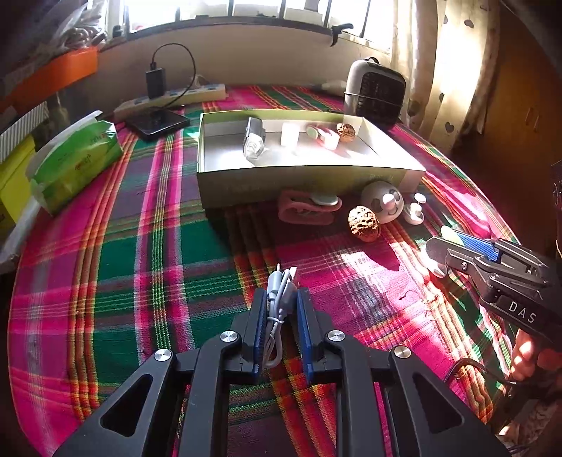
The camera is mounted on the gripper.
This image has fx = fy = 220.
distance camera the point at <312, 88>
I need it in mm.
About 508 mm
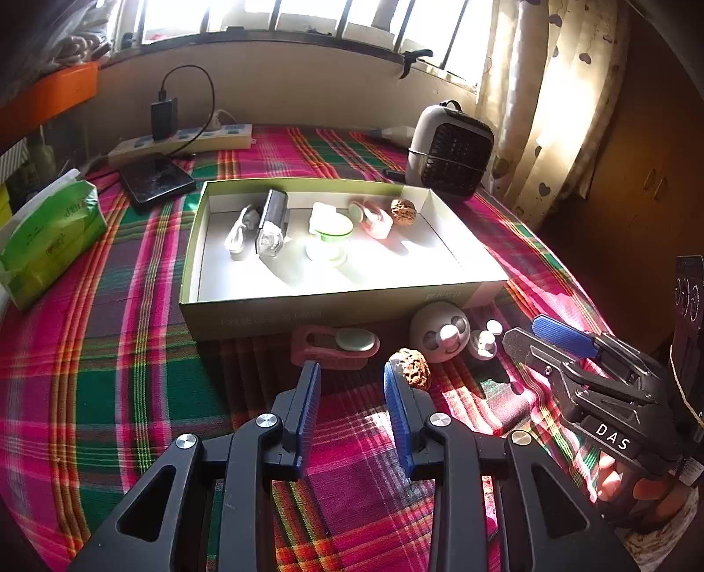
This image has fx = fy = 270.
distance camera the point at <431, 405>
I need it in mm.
About 88 mm
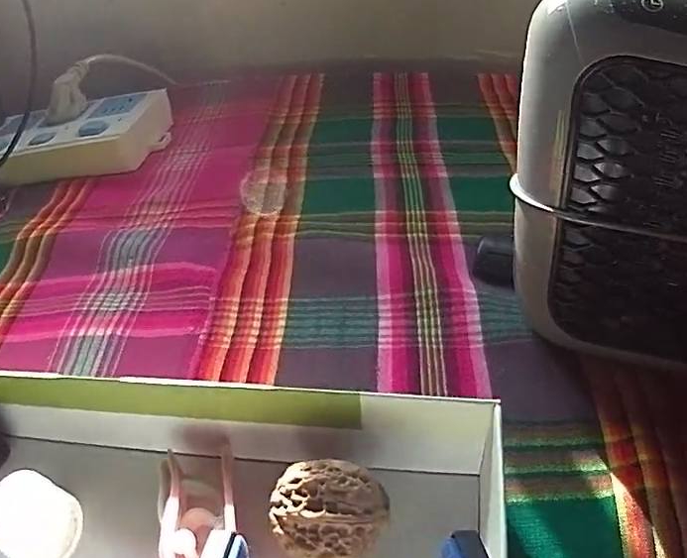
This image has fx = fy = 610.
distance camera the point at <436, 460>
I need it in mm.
About 173 mm
